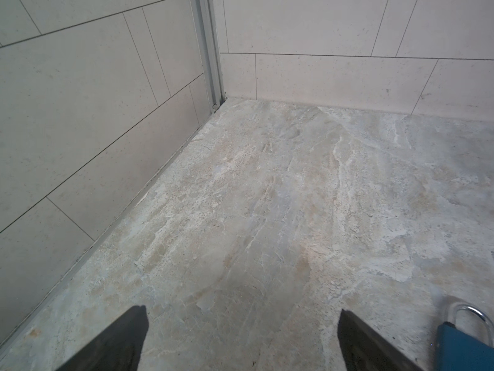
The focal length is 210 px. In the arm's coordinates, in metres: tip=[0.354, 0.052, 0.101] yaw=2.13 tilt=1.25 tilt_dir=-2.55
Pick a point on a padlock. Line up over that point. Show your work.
Padlock: at (462, 353)
Going straight down, the gripper lands at: (251, 360)
Offset right in the picture ≈ 0.149 m
Offset up in the picture ≈ -0.002 m
Picture right, in the arm's axes = (cos(yaw), sin(yaw)) = (cos(2.13), sin(2.13)) = (-0.531, 0.848)
Picture up, in the arm's axes = (-sin(yaw), cos(yaw)) = (-0.848, -0.531)
Move = offset right * picture right + offset up * picture up = 0.149 * (-0.531, 0.848) + (-0.002) * (-0.848, -0.531) = (-0.077, 0.127) m
New position = tip + move = (0.354, 0.052) + (-0.077, 0.127) = (0.277, 0.179) m
Length of the move = sqrt((-0.077)^2 + 0.127^2) = 0.149 m
Already lined up (within 0.02 m)? 0.149 >= 0.02, so no
